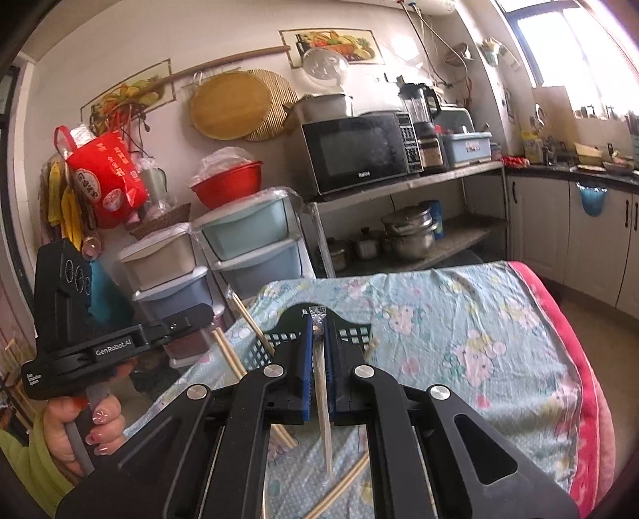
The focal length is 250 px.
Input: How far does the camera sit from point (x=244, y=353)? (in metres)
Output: 0.501
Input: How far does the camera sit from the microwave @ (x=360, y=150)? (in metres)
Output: 0.801
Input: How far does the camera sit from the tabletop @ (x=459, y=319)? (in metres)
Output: 0.407
